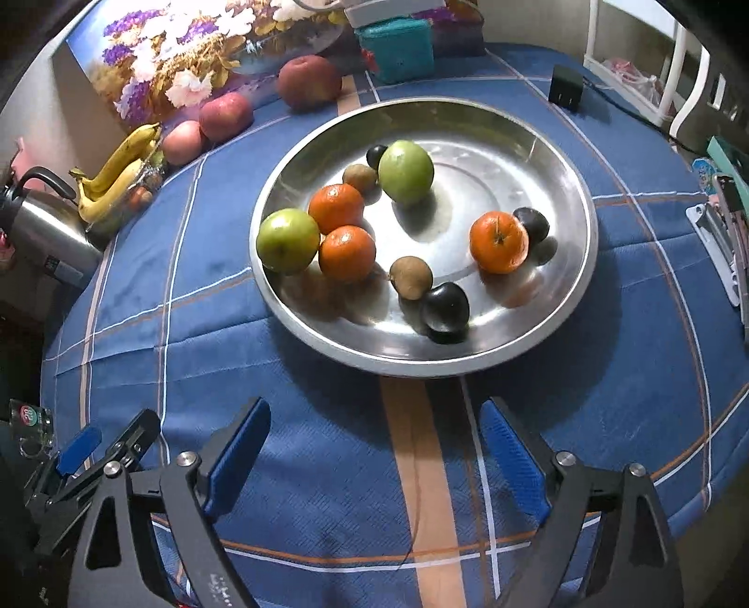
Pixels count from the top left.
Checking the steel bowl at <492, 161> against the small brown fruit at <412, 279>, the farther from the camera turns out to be the steel bowl.
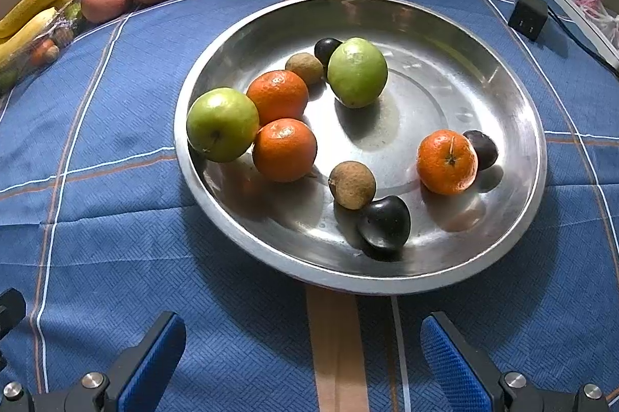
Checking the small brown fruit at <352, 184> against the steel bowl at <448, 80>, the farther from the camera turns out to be the steel bowl.
